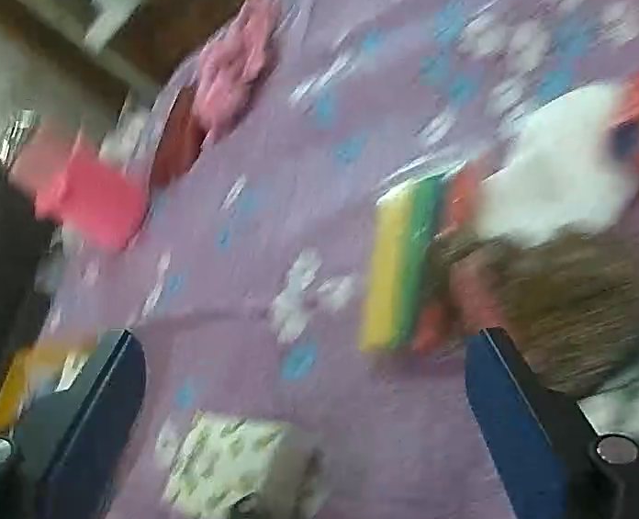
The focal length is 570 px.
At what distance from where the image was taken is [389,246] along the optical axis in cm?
24.9

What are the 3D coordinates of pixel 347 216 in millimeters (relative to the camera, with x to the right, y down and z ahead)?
(16, -24, 320)

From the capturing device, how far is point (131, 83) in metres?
1.746

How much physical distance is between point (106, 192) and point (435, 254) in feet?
1.403

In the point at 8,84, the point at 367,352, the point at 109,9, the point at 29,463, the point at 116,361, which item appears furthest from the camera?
the point at 8,84

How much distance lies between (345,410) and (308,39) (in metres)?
0.371

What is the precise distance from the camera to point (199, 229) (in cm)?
45.7

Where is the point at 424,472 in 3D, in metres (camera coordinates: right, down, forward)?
(0.040, 0.082, 0.203)

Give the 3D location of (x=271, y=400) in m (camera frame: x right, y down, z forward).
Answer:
(-0.024, 0.073, 0.285)

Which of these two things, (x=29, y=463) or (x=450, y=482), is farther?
(x=450, y=482)

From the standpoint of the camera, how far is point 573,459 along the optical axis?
76mm

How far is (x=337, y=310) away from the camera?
286mm

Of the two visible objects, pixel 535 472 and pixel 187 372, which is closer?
pixel 535 472

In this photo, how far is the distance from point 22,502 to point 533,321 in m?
0.146

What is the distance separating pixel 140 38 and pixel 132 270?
112.4cm

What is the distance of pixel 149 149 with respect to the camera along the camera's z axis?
2.244 feet

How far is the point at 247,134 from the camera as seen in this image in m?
0.486

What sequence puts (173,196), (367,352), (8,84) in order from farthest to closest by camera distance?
(8,84) → (173,196) → (367,352)

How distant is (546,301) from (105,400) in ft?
0.421

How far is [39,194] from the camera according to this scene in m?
0.538

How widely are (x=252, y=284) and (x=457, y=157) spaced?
15.0cm

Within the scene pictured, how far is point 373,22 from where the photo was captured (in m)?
0.424

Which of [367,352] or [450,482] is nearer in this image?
[450,482]
